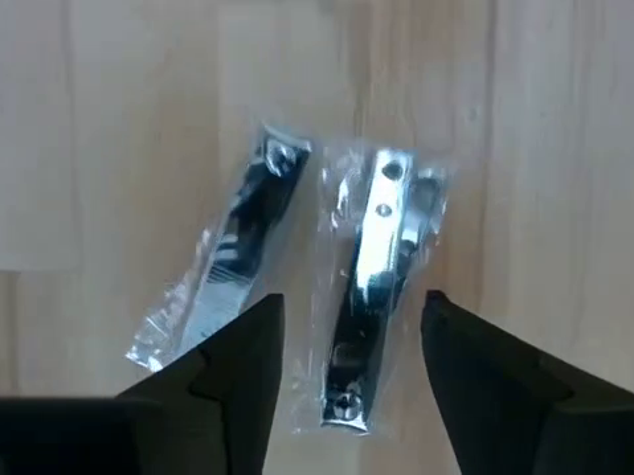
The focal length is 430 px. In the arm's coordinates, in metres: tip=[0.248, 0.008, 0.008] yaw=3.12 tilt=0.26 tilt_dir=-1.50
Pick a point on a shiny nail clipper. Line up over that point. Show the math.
Shiny nail clipper: pixel (372, 290)
Where the gripper would land: (349, 295)
Gap right in the image ≈ 0.006 m
Gap up in the image ≈ 0.001 m
Image right, in the arm's axes = (cos(yaw), sin(yaw)) = (cos(3.12), sin(3.12)) = (-1.000, 0.022)
Image up, in the arm's axes = (-sin(yaw), cos(yaw)) = (-0.022, -1.000)
Move = gap right * image right + gap up * image up = 0.006 * (-1.000, 0.022) + 0.001 * (-0.022, -1.000) = (-0.006, -0.001) m
New position = tip + move = (0.248, 0.008) + (-0.006, -0.001) = (0.242, 0.007) m
Length of the move = sqrt((-0.006)^2 + (-0.001)^2) = 0.006 m
Lined up before the move (within 0.02 m)? 0.006 < 0.02, so yes
